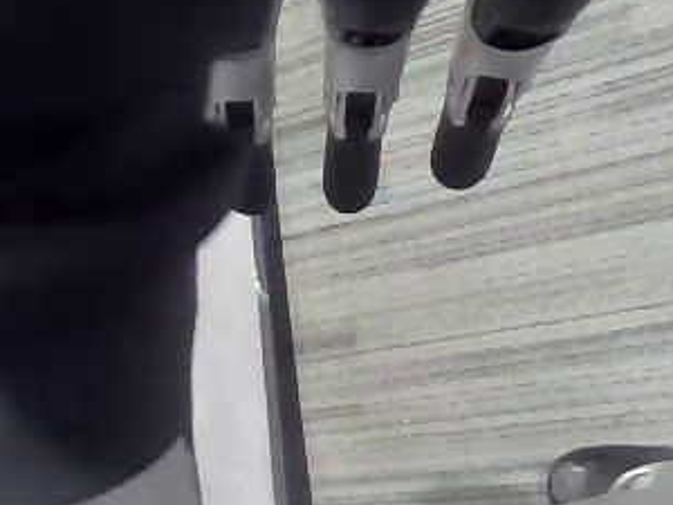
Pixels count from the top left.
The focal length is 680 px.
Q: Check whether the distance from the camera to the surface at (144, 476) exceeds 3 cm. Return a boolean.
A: True
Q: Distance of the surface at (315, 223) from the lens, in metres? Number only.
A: 0.710
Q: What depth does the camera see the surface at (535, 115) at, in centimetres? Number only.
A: 65.9
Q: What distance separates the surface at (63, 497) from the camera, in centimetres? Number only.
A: 6.3
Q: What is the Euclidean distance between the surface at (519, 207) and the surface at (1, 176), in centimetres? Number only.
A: 61.7
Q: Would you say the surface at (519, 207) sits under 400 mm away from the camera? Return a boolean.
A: False
